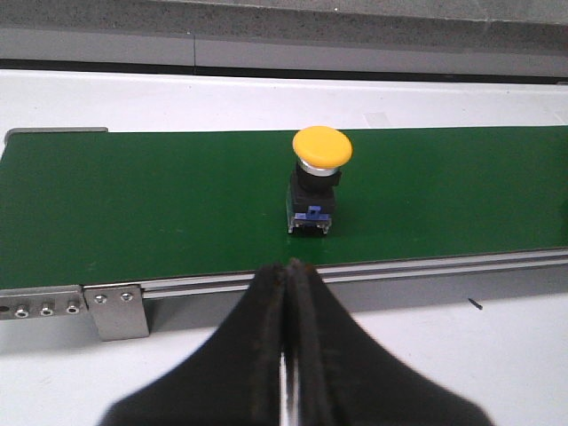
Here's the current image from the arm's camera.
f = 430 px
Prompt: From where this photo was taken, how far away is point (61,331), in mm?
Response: Close to 321 millimetres.

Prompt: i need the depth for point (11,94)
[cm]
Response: Around 49.9 centimetres.

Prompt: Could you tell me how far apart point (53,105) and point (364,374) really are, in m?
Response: 0.523 metres or so.

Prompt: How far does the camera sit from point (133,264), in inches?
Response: The camera is 11.3 inches from point (133,264).

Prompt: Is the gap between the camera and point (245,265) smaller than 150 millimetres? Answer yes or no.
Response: No

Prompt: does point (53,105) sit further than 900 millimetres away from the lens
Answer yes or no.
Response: No

